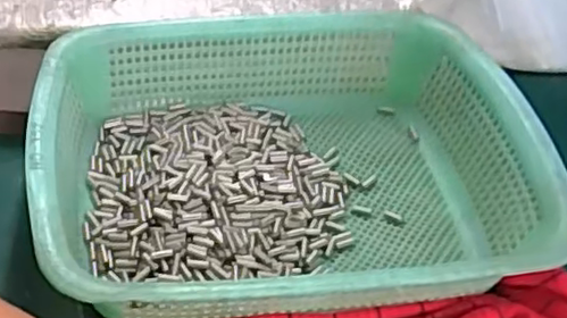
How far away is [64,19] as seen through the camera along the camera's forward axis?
0.53 m

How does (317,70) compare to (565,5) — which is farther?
(565,5)

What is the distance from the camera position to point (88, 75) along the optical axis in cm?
47.6

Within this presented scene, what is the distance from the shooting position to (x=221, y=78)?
0.52 meters

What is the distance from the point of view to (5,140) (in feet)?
1.58

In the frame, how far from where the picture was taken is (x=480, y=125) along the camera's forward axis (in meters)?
0.49

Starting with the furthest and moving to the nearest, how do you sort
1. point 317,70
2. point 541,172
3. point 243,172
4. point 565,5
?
point 565,5
point 317,70
point 243,172
point 541,172

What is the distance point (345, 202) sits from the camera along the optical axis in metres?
0.50

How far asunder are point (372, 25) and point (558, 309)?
0.22m

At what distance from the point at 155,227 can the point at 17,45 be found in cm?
19.5

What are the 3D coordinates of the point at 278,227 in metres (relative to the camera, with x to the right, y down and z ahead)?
(-0.004, 0.043, 0.460)

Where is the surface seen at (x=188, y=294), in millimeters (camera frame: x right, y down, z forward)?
(-47, 66, 347)

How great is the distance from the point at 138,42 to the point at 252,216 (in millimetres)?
144

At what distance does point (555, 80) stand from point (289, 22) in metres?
0.26

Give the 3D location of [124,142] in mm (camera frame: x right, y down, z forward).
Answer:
(-113, -11, 493)

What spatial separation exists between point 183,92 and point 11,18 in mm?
147

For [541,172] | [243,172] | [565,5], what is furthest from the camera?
[565,5]

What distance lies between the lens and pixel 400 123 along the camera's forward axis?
0.55m

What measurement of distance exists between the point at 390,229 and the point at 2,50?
310 mm

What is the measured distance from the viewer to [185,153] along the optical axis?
18.50 inches

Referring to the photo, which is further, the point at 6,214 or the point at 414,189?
the point at 414,189

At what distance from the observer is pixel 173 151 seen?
47.4cm
